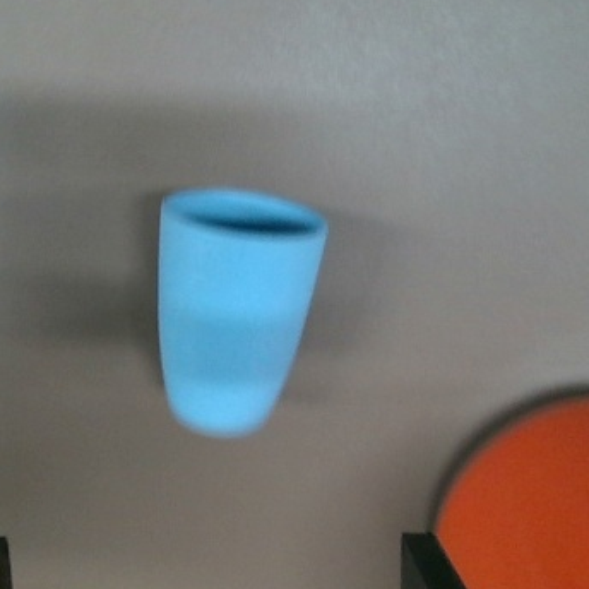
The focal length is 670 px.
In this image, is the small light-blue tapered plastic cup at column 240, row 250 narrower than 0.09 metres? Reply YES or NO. YES
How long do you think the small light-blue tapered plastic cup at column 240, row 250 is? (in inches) It comes to about 4.8 inches.
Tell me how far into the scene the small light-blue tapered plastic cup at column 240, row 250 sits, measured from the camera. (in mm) Its depth is about 279 millimetres.
